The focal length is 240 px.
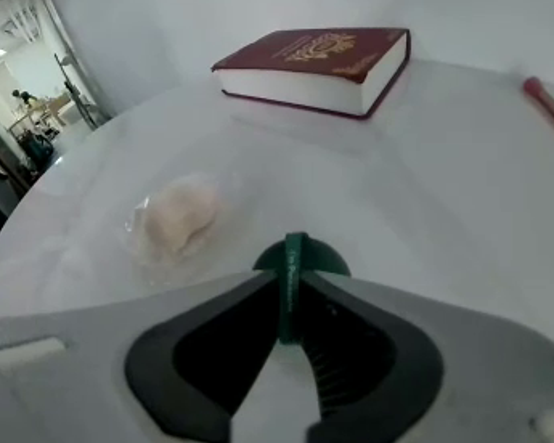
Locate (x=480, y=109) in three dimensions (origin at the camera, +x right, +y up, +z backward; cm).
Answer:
(18.8, 9.0, -16.3)

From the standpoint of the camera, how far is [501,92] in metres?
0.163

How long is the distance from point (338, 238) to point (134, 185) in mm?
218

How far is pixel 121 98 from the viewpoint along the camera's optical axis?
147.4 centimetres

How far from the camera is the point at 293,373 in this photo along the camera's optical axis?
0.112 m

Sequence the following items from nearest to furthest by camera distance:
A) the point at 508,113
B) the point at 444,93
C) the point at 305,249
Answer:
the point at 305,249 < the point at 508,113 < the point at 444,93

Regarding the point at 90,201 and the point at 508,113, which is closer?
the point at 508,113

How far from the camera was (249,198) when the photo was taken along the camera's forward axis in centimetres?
18.6

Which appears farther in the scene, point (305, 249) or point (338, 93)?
point (338, 93)

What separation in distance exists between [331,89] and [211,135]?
0.465 ft

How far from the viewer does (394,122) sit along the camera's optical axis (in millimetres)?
186

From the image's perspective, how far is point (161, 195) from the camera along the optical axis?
0.162 meters

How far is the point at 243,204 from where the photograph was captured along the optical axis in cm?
18.4

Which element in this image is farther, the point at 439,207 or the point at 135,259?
the point at 135,259

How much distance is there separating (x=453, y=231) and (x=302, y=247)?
0.293ft

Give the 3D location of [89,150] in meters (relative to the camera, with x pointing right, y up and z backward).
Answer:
(-0.328, 0.104, -0.353)

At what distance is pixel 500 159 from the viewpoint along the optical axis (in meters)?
0.135

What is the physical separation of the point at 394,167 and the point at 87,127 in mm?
4319

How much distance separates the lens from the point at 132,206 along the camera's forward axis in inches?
8.81

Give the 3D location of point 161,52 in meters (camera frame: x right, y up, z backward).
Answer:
(-0.395, 0.529, -0.625)

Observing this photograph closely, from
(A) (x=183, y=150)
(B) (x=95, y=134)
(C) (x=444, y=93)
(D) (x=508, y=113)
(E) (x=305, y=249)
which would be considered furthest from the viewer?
(B) (x=95, y=134)

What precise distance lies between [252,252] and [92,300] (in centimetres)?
14.1

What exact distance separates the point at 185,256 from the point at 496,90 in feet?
1.059
